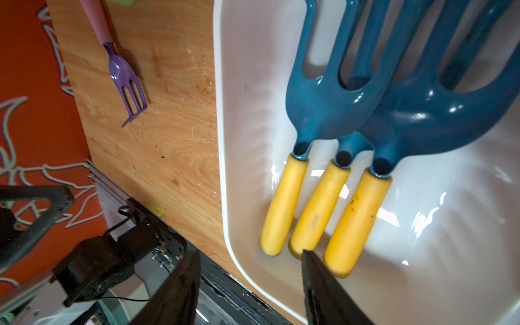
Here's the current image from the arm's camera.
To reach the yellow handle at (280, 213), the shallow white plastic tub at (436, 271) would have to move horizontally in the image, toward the left.
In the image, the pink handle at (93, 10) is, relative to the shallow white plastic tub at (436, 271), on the left.
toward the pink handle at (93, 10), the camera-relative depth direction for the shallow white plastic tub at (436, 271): farther
